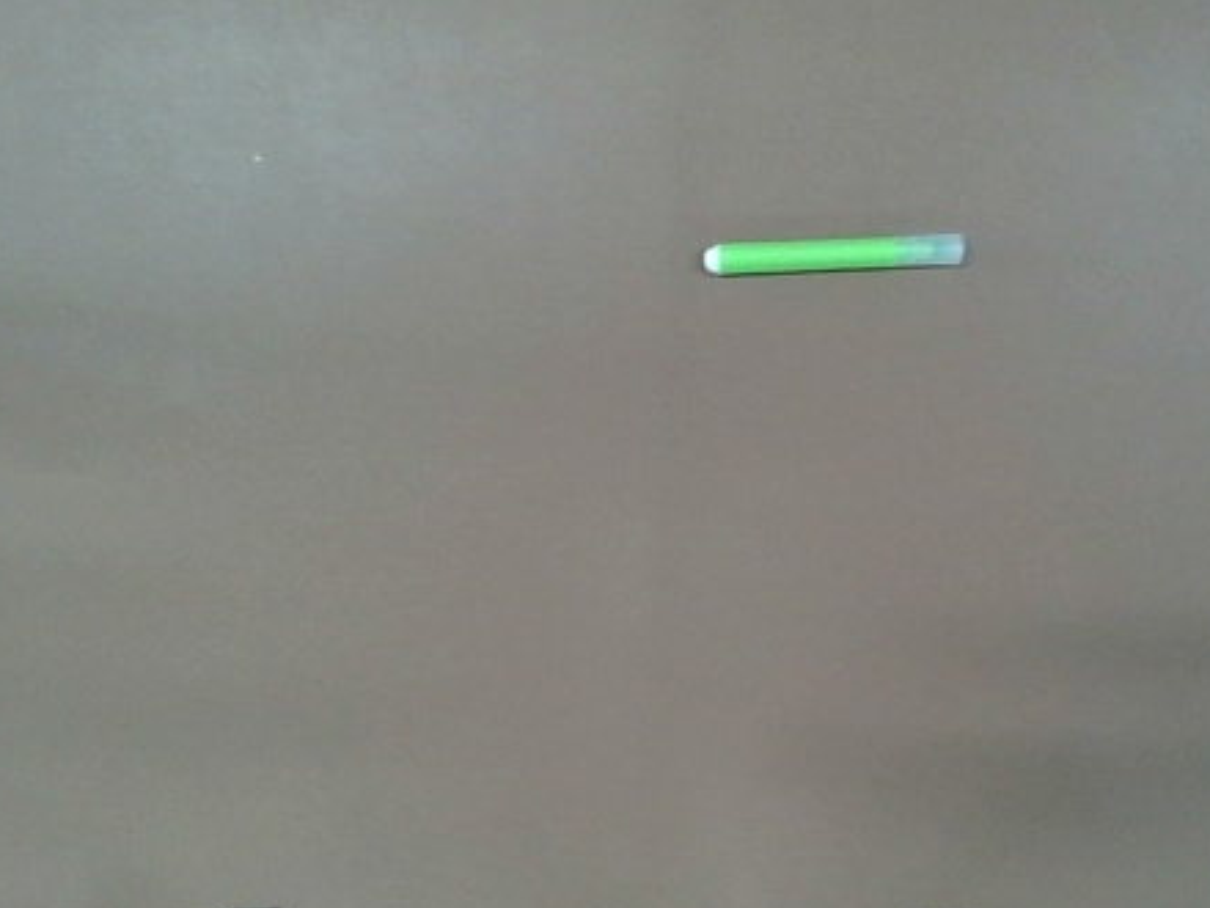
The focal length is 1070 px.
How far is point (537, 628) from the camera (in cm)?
61.7
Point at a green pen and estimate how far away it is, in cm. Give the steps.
Location: (867, 251)
Edges: (705, 261), (963, 249)
Span in the image = √((963 − 705)² + (261 − 249)²) = 258 px
True span ≈ 13.5 cm
Depth = focal length × true span / span in the image = 1070 × 13.5 / 258 = 56.0 cm
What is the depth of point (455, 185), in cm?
56.3
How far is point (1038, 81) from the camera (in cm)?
53.6
